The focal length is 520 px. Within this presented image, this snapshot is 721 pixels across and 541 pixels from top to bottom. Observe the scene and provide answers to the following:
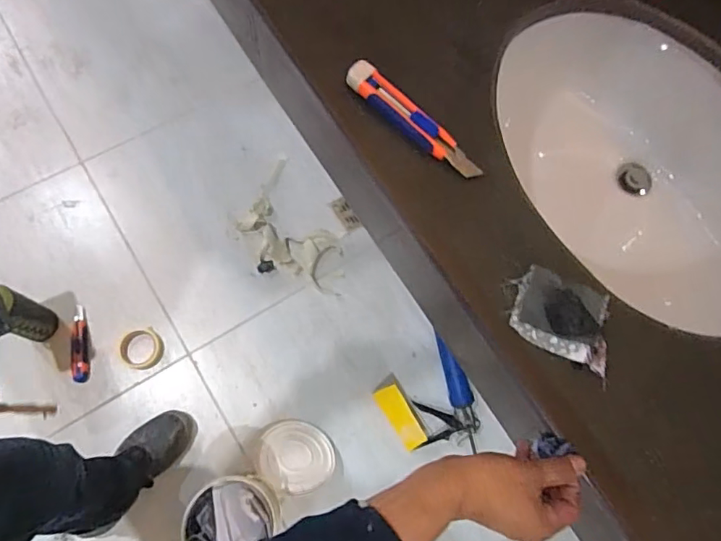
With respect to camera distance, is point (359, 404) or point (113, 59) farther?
point (113, 59)

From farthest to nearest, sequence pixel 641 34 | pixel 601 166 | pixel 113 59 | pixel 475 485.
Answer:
pixel 113 59 > pixel 601 166 > pixel 641 34 > pixel 475 485

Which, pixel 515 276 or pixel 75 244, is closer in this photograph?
pixel 515 276

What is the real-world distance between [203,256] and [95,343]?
1.101ft

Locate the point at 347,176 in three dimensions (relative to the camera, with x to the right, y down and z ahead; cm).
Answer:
(-1.8, -13.2, 72.6)

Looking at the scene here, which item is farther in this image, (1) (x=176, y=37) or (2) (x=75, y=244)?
(1) (x=176, y=37)

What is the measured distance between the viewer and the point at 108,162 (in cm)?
141.9

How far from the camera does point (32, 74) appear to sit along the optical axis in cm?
151.5

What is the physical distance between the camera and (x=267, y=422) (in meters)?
1.250

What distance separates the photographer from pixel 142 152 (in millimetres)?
1440

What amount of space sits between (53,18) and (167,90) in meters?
0.426

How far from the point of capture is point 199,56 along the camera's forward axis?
1.547m

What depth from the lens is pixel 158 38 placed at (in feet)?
5.128

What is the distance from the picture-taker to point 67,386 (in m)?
1.218

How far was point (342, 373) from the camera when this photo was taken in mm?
1280

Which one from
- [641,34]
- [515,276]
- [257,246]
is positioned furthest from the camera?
[257,246]

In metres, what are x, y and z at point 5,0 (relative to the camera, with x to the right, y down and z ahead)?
(-1.064, -0.810, 1.545)

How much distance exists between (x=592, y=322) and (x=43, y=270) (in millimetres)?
1322

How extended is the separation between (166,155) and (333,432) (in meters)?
0.882

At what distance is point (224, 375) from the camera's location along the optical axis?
1.283 metres

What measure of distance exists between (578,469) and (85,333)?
120.0cm

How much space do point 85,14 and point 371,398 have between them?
144.3cm

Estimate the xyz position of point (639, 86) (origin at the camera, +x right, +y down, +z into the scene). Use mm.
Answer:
(375, -247, 692)
